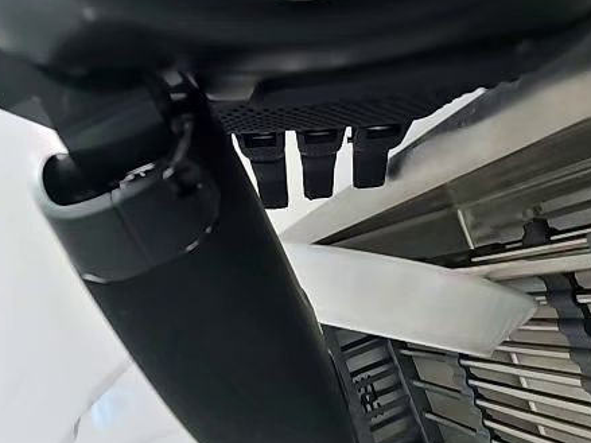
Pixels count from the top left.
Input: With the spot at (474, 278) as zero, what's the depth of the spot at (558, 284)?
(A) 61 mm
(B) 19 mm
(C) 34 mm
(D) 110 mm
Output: A
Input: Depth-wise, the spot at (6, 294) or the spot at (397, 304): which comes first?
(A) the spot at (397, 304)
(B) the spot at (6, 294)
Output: A
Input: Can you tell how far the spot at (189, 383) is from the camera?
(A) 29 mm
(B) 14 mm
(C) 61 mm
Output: C
